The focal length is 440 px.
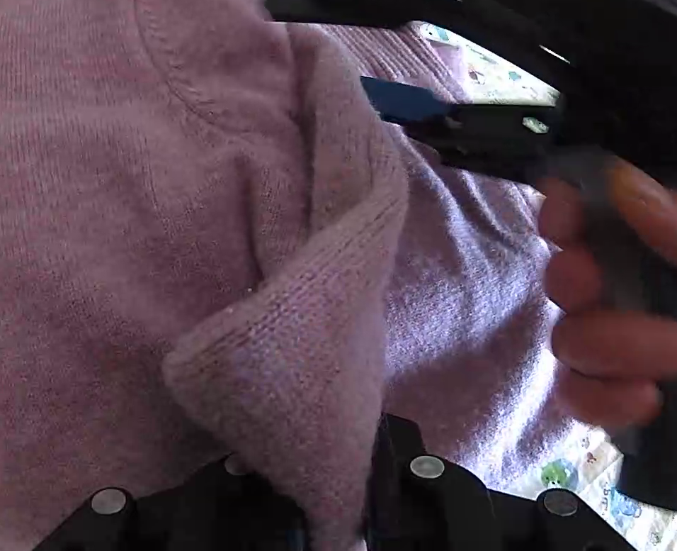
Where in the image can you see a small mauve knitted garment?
(95, 188)

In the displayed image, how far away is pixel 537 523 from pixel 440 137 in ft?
0.52

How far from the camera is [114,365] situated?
4.00 inches

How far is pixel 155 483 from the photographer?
3.80 inches

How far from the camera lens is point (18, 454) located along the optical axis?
0.280 feet

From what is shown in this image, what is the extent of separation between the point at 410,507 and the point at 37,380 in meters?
0.10

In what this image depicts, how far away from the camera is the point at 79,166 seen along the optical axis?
4.47 inches

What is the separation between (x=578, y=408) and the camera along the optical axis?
0.379 ft

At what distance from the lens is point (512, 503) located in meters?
0.07

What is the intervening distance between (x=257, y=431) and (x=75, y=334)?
64mm

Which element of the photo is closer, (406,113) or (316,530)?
(316,530)

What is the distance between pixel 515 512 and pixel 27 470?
115mm

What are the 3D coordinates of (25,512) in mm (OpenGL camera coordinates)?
(-83, -63, -81)

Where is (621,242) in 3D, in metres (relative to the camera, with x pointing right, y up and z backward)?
(0.082, 0.009, -0.107)

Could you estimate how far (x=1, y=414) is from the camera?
86mm

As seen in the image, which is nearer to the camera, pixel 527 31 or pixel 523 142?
pixel 527 31

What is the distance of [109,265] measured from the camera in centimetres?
10.9
